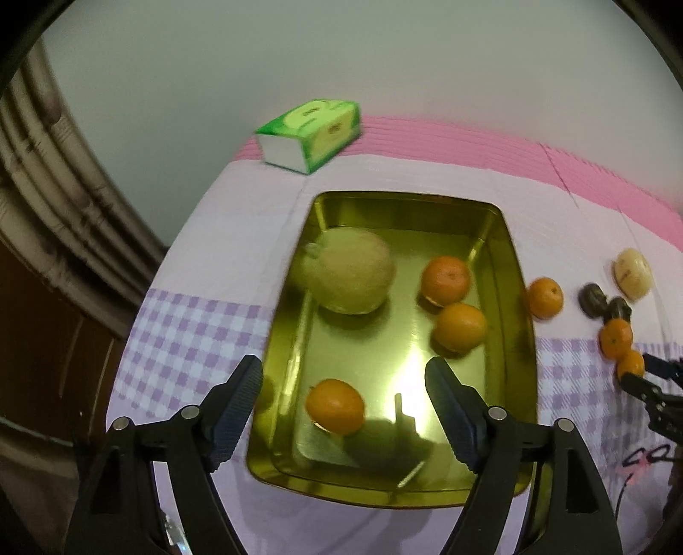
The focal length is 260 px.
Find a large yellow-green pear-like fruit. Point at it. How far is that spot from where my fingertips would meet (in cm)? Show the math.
Where the fingertips would meet: pixel (341, 357), depth ≈ 13.1 cm
Large yellow-green pear-like fruit: pixel (347, 268), depth ≈ 17.2 cm
Ahead = object depth − fingertip depth = 17.2 − 13.1 = 4.1 cm
Right of the fingertips ≈ 0.3 cm
Down from the fingertips ≈ -4.8 cm
Straight-line distance = √(ahead² + right² + down²) = √(4.1² + 0.3² + (-4.8)²) = 6.3 cm
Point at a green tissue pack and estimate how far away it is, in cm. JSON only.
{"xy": [307, 135], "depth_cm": 29.1}
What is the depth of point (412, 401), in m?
0.18
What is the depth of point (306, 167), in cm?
32.7
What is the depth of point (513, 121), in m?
0.34
